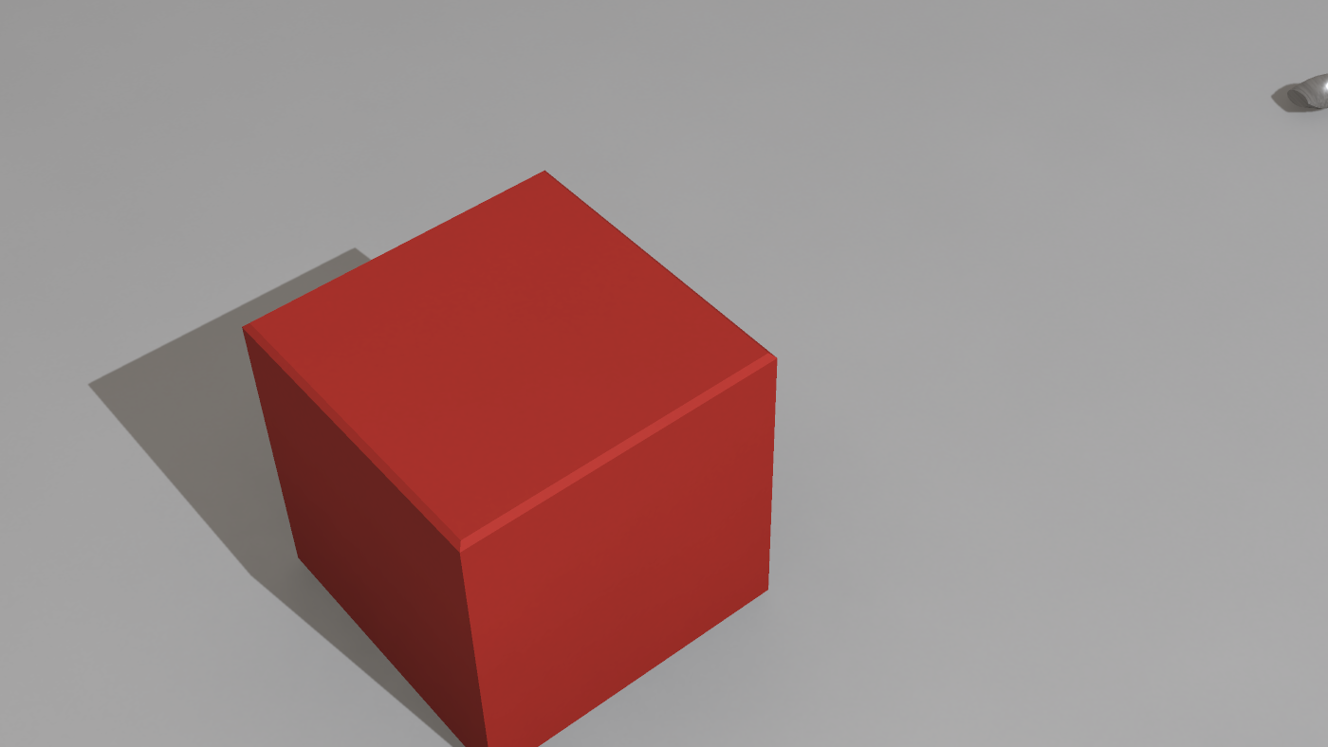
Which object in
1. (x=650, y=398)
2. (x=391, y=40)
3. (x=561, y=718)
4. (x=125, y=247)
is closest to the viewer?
(x=650, y=398)

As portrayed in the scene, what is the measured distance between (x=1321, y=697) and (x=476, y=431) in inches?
5.09

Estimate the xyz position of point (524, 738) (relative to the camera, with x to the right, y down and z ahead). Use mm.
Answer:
(-20, 51, 264)

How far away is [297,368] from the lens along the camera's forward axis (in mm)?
251

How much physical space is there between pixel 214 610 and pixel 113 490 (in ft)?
0.104

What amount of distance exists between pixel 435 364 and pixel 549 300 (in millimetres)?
19

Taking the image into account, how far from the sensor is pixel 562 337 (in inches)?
10.00

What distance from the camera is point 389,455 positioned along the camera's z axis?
0.239 m

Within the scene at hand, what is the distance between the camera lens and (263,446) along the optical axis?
311 millimetres

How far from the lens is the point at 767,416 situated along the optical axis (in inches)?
10.18

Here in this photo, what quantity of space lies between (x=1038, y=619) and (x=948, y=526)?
0.022m

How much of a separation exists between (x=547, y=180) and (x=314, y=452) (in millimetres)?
53

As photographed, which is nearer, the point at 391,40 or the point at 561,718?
the point at 561,718

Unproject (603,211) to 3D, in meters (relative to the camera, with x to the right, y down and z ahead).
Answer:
(-0.011, -0.030, 0.351)

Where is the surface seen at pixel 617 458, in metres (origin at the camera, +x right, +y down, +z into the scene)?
(-0.006, 0.011, 0.240)

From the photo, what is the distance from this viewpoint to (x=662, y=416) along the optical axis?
243mm

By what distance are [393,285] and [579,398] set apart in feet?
0.113

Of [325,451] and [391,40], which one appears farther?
[391,40]

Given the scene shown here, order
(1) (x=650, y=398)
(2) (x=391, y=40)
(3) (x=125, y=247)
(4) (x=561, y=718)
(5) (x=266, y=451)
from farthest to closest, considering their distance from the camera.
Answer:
1. (2) (x=391, y=40)
2. (3) (x=125, y=247)
3. (5) (x=266, y=451)
4. (4) (x=561, y=718)
5. (1) (x=650, y=398)

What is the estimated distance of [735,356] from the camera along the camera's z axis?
251mm

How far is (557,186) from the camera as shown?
0.276m

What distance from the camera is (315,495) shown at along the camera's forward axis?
26.8 centimetres
